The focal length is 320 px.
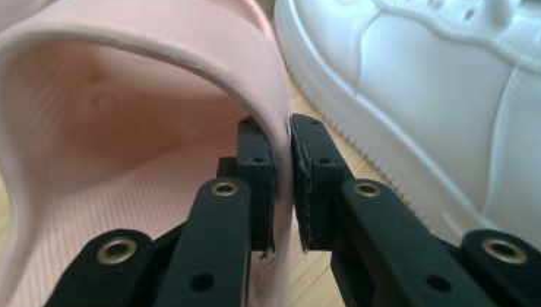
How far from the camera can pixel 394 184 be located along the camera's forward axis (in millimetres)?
186

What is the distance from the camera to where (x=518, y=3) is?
0.441ft

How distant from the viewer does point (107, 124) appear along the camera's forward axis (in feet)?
0.463

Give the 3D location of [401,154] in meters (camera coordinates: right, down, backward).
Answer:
(0.069, 0.000, -0.170)

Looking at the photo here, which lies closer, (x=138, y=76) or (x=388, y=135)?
(x=138, y=76)

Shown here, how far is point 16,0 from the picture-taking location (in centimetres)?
15.7

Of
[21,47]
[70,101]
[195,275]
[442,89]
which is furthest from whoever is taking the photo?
[442,89]

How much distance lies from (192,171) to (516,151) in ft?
0.452

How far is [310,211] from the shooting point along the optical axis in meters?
0.083

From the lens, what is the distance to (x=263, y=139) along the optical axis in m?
0.095

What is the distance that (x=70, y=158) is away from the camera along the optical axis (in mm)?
124

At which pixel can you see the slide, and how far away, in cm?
[129, 81], 13.8 cm

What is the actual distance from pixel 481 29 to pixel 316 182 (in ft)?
0.371

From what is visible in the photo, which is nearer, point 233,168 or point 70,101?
point 233,168

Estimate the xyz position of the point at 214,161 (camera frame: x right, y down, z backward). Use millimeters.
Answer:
(-28, 4, -158)

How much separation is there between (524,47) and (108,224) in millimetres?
177

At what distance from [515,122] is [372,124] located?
2.55 inches

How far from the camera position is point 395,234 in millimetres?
62
